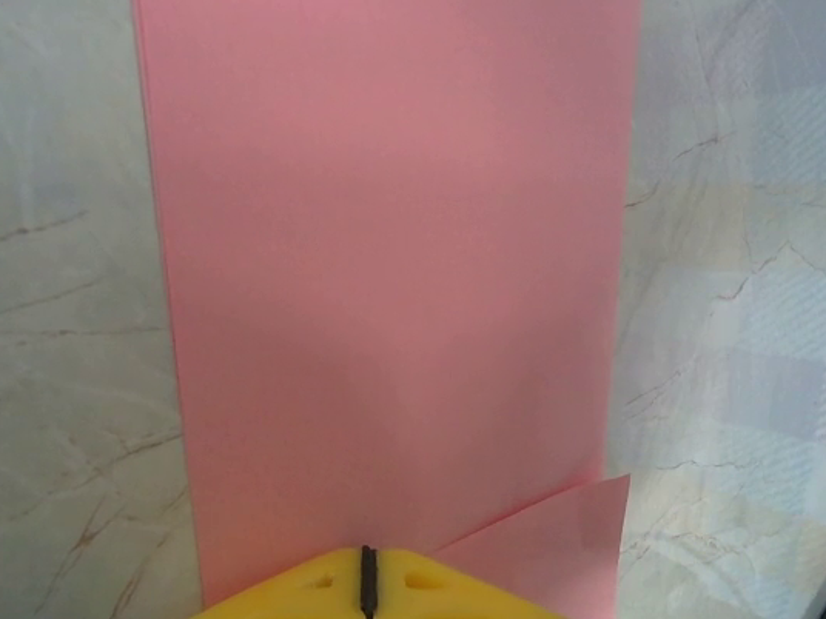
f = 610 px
Q1. The gripper should point straight at the thin salmon-pink paper sheet @ x=392, y=160. How far must it move in each in-plane direction (inches)? Count left and up as positive.
A1. (0, 2)

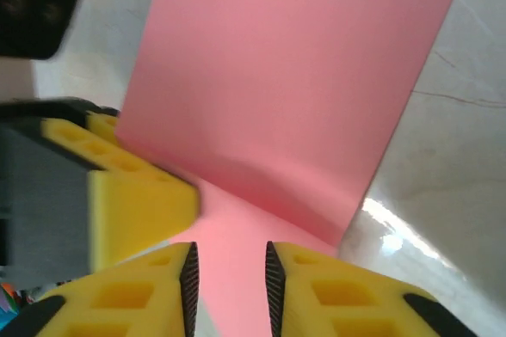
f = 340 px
Q2. The gripper should point straight at the pink sheet @ x=288, y=36. How far must it move in each in-plane direction (inches)? Use signs: + is left and up.
A2. (-1, 2)

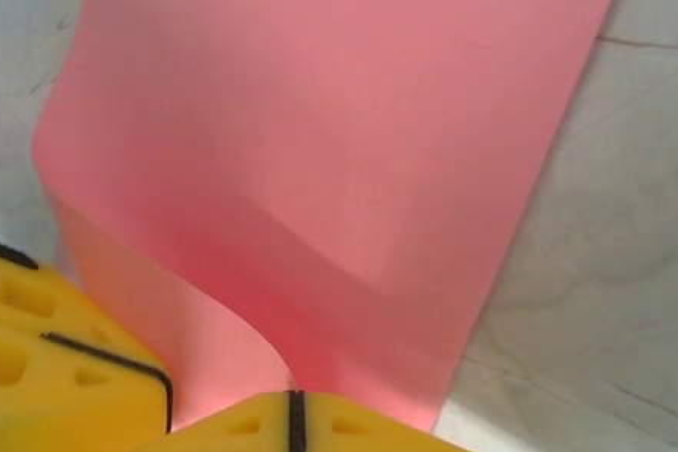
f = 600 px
Q3. The gripper should point straight at the creased pink paper sheet @ x=337, y=26. How far must it move in each in-plane direction (inches)? Positive means left and up.
A3. (0, 2)

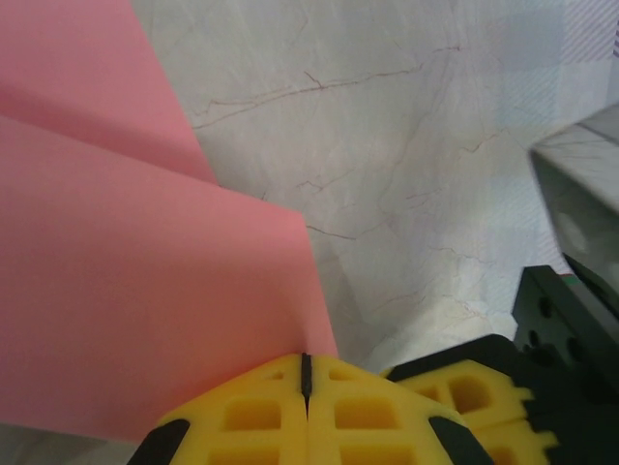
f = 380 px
Q4. The gripper should point straight at the pink paper @ x=82, y=77. How far must it move in each in-plane direction (inches)? Use signs: + is left and up.
A4. (2, 3)

